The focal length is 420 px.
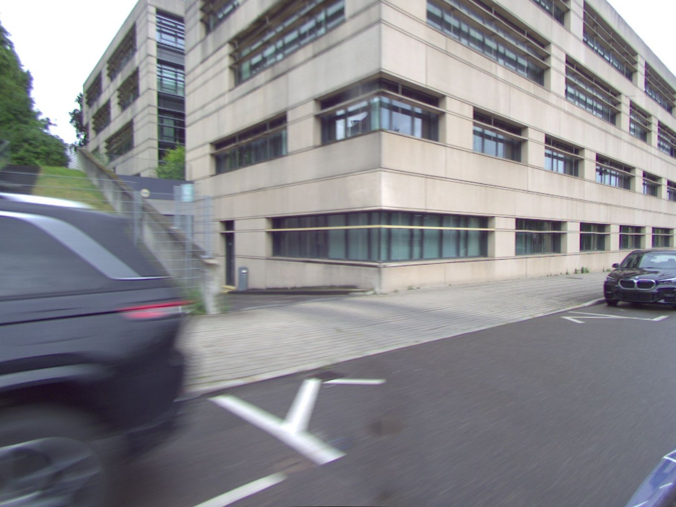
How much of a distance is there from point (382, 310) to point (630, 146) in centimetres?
2880

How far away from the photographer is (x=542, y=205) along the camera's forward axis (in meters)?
20.7

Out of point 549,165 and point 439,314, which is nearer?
point 439,314

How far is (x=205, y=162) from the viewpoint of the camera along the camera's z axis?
23.5 m

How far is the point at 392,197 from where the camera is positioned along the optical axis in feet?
44.6

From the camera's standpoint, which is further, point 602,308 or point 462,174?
point 462,174

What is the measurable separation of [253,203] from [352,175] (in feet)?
22.6

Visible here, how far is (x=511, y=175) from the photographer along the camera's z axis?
61.1ft

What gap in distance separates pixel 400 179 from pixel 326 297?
4.58 metres

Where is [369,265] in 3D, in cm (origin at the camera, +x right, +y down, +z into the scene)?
(103, 36, 1377)

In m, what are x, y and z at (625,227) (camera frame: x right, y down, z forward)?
(20.87, -1.77, 30.28)

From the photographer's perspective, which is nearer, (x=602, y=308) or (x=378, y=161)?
(x=602, y=308)

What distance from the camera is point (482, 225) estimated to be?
56.1 ft

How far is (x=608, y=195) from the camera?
86.9ft

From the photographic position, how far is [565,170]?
22.3 metres

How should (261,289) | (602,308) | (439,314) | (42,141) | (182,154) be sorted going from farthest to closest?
(42,141) → (182,154) → (261,289) → (602,308) → (439,314)

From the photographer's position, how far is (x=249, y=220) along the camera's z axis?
780 inches

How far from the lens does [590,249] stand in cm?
2495

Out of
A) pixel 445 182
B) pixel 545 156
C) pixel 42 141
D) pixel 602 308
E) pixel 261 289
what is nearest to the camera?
pixel 602 308

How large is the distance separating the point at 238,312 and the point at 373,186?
6.38 m

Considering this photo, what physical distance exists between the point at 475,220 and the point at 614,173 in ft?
56.9

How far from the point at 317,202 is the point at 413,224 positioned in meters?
3.82

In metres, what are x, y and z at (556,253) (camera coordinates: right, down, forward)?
(11.47, -0.02, 21.94)
